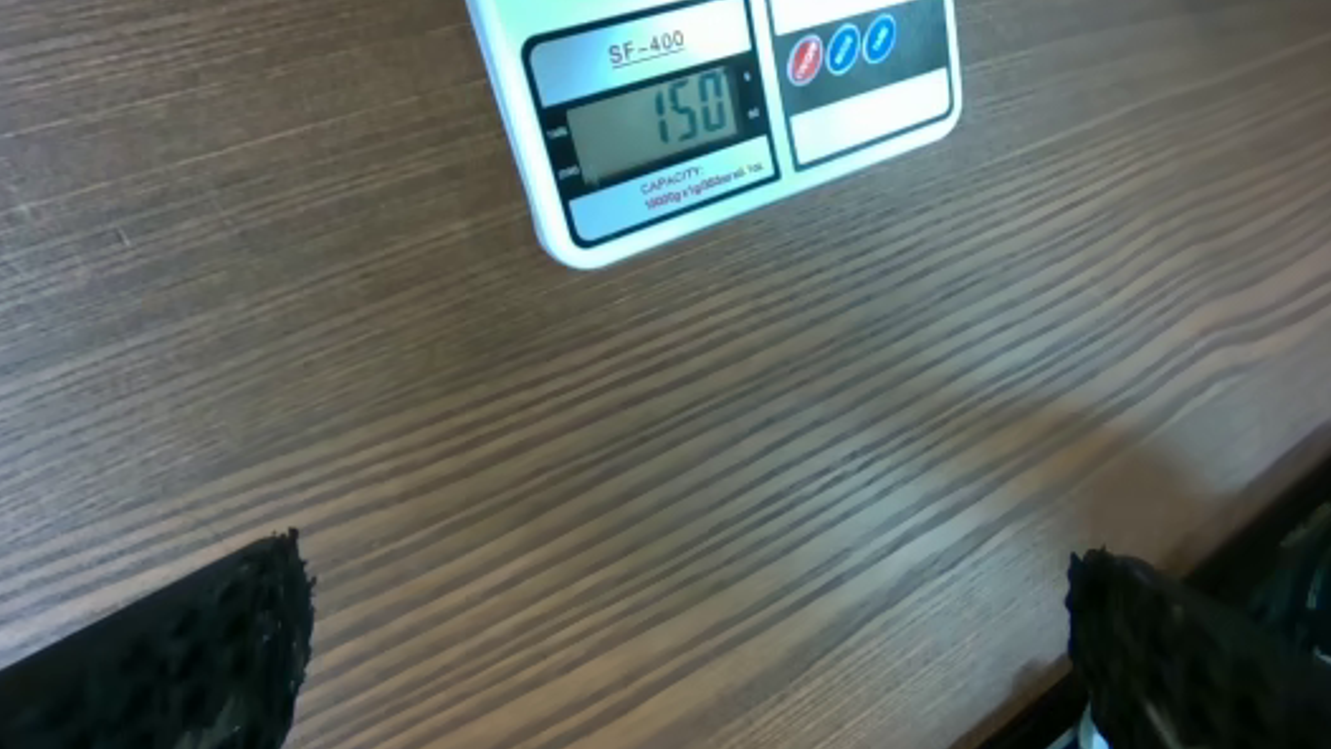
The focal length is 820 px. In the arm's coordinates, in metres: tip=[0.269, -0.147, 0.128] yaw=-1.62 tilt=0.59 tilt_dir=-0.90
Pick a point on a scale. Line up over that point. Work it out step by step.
Scale: pixel (722, 56)
Going straight down, the gripper lands at: (473, 382)
Offset right in the image ≈ 0.064 m
Offset up in the image ≈ 0.089 m
Image right, in the arm's axes = (cos(yaw), sin(yaw)) = (cos(-1.62), sin(-1.62)) = (-0.049, -0.999)
Image up, in the arm's axes = (-sin(yaw), cos(yaw)) = (0.999, -0.049)
Move = offset right × image right + offset up × image up = 0.064 × (-0.049, -0.999) + 0.089 × (0.999, -0.049) = (0.086, -0.068) m
New position = tip + move = (0.269, -0.147) + (0.086, -0.068) = (0.355, -0.215) m
Distance to move = √(0.086² + (-0.068)²) = 0.110 m
Already lined up (within 0.02 m)? 0.110 ≥ 0.02, so no
